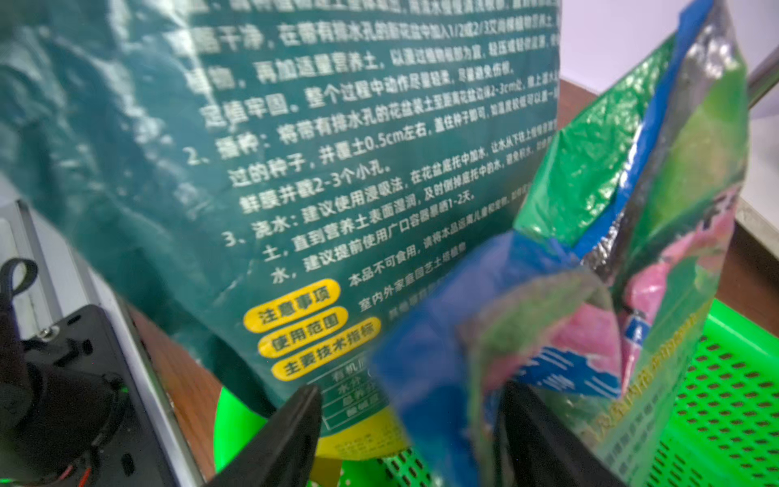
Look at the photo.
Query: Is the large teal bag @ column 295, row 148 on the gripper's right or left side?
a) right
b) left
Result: b
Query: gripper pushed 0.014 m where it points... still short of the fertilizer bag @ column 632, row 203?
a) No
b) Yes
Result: b
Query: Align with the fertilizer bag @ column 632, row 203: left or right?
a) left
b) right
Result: b
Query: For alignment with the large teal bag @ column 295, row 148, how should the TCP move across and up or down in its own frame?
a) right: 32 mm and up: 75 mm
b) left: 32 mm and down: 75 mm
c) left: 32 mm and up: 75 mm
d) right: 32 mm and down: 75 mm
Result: c
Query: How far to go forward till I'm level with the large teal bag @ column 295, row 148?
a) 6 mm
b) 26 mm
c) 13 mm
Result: b
